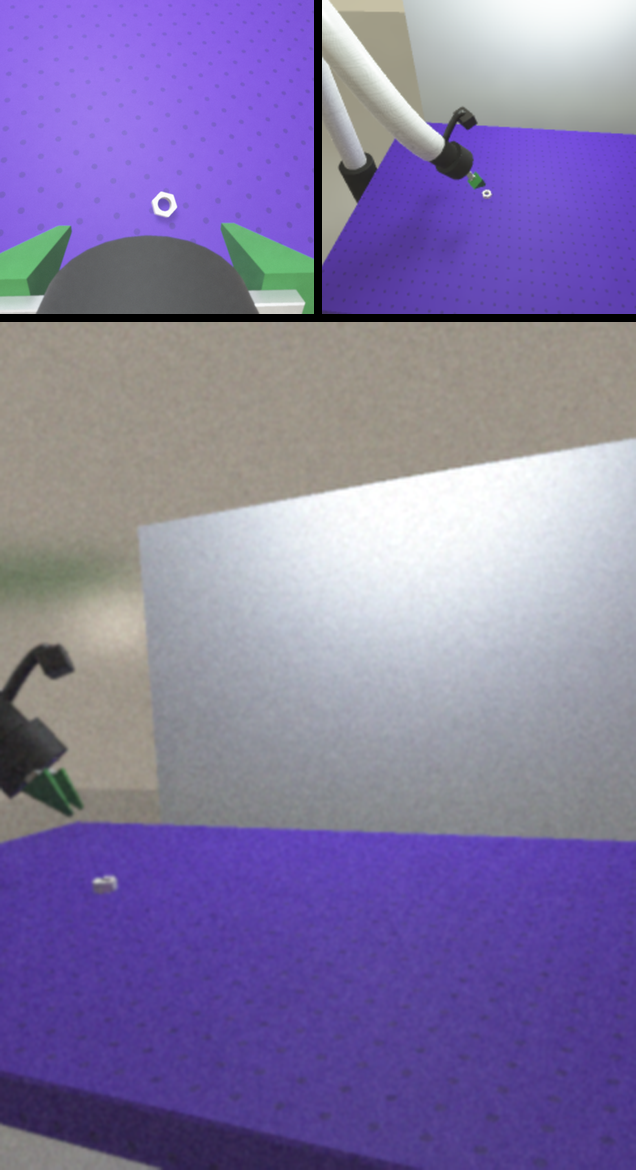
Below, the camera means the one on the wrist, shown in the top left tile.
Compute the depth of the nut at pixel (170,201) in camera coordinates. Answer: The nut at pixel (170,201) sits about 201 millimeters away.
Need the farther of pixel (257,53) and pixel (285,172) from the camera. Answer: Pixel (257,53), it's more distant.
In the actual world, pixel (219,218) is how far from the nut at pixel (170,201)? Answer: 49 millimeters or so.
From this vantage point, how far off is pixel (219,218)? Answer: That's 209 millimeters.
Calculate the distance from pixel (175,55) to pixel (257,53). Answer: About 105 millimeters.
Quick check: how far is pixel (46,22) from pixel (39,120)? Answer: I get 128 millimeters.
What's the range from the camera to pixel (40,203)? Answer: Looks like 193 millimeters.
